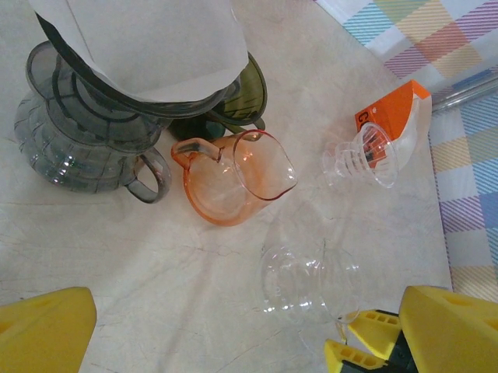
### Once the photo is flipped top to bottom, which side of the frame holds the white paper coffee filter seen at <148, 47>, left or right?
Left

### Is the x-value of the white paper coffee filter seen at <148, 47> larger than that of the orange translucent jug seen at <233, 183> in the image?
No

### Does nudging the orange translucent jug seen at <233, 183> on its left side, as the camera sees it, move it farther or closer, relative to the smoky grey dripper seen at <74, 136>?
Farther

### Reading the image from its top edge downward, does the white paper coffee filter seen at <148, 47> come before the smoky grey dripper seen at <74, 136>?
Yes

### If the camera's view of one object were obstructed by the other after lining them up, which would be getting obstructed, the orange translucent jug seen at <233, 183> or the white paper coffee filter seen at <148, 47>?
The orange translucent jug

### Ranked by vertical place in the image, with rank 1 nearest the top edge, which of the orange translucent jug seen at <233, 183> or the white paper coffee filter seen at <148, 47> has the lower-numbered rank?
The white paper coffee filter

